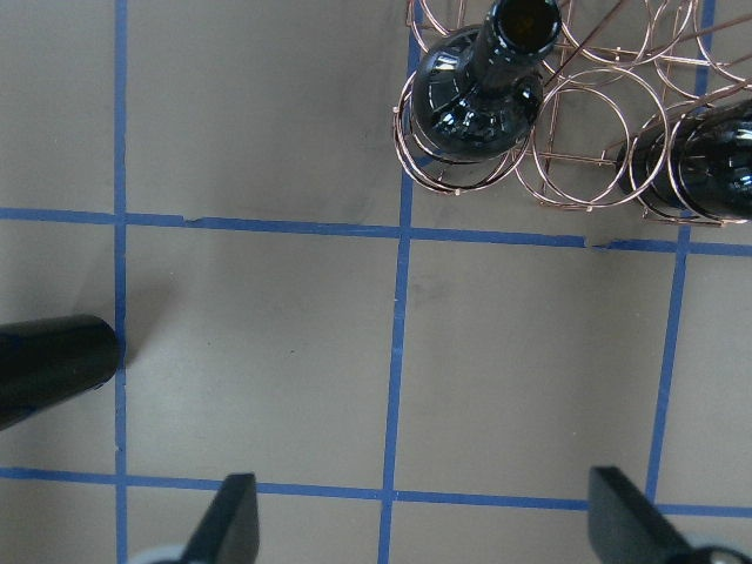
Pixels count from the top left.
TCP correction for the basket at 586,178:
right 16.2 cm, up 11.1 cm
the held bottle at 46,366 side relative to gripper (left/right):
left
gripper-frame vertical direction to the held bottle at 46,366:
down
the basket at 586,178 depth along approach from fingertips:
31.4 cm
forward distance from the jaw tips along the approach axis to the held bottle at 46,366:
21.6 cm
